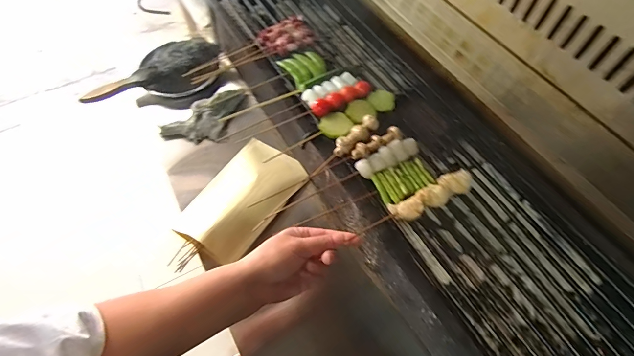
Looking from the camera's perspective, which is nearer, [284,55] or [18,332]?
[18,332]

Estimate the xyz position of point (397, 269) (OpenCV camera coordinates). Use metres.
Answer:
(0.113, 0.128, 0.489)

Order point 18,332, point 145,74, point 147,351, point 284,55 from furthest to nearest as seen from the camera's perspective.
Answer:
1. point 145,74
2. point 284,55
3. point 147,351
4. point 18,332

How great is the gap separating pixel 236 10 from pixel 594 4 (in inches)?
23.64

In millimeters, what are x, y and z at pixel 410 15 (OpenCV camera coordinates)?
(169, -292, 631)

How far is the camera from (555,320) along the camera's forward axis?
0.444 metres

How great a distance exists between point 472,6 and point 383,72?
0.562 ft

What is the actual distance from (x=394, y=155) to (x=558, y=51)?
233 mm

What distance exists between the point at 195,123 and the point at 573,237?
0.660 metres

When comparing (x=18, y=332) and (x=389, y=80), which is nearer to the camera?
(x=18, y=332)

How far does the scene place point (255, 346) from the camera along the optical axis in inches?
27.50

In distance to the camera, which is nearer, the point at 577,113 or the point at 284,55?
the point at 577,113

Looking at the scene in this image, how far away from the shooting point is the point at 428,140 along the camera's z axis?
55.3cm

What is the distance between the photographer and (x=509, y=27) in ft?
1.533

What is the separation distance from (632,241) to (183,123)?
72.9 centimetres

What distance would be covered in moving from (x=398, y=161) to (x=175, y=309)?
333mm

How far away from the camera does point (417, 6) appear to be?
60.9 cm

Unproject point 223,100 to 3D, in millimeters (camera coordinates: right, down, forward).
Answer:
(-193, -158, 720)

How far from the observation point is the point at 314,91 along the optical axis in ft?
1.812

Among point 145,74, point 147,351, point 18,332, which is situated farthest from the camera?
point 145,74

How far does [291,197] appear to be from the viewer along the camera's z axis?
0.649m

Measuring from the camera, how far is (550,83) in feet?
1.488

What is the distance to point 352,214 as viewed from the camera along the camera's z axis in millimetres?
543
